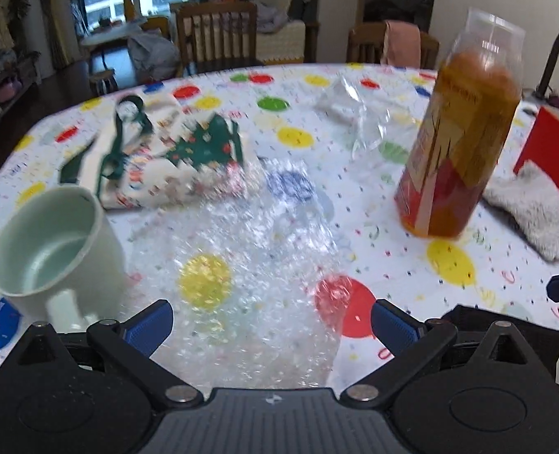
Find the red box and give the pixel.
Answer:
[556, 168]

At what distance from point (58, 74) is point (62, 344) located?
458.6cm

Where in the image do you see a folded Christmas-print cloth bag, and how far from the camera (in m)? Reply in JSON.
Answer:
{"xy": [168, 160], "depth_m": 0.254}

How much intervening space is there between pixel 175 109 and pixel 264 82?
0.720 ft

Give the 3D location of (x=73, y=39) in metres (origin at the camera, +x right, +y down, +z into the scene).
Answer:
(-2.967, -2.726, 3.105)

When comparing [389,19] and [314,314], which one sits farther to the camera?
[389,19]

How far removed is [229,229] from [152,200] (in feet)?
0.240

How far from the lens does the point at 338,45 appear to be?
192.9cm

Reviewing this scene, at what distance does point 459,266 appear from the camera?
22.8cm

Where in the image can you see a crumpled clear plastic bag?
(358, 115)

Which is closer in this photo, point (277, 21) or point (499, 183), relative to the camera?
point (499, 183)

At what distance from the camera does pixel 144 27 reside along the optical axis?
2.961 metres

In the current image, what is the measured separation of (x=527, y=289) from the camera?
0.210 meters

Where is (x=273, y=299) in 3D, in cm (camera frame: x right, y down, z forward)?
(-0.4, 4.9, 20.5)

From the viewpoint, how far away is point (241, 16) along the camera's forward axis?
1.435 metres

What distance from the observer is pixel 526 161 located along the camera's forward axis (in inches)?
12.08

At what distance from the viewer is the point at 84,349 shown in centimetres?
7.7

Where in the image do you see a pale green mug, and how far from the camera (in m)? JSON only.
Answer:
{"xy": [57, 247], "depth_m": 0.185}

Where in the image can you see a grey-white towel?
(539, 210)

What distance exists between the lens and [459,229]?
0.781 feet

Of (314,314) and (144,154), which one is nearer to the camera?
(314,314)

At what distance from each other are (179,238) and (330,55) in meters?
2.174
